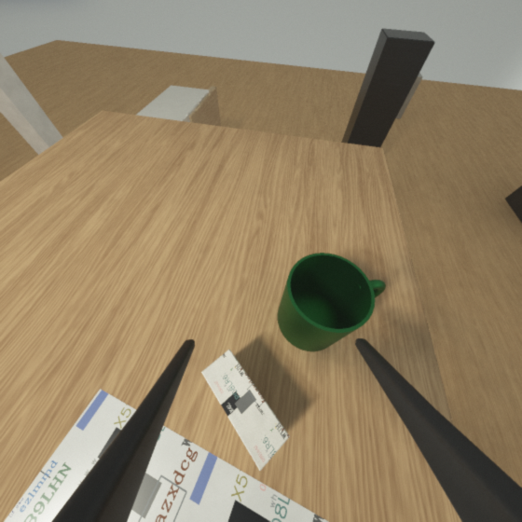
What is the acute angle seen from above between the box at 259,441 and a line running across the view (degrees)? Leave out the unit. 51
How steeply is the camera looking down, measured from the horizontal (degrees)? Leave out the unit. 57
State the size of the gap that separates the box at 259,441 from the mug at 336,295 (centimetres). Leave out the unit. 6.1
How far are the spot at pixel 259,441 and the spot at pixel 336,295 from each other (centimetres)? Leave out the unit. 16.6
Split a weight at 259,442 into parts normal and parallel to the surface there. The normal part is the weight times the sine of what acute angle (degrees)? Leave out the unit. 90
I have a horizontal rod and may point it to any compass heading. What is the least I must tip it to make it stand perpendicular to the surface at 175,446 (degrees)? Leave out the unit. 90
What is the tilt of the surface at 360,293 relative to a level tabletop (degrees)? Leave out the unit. 90
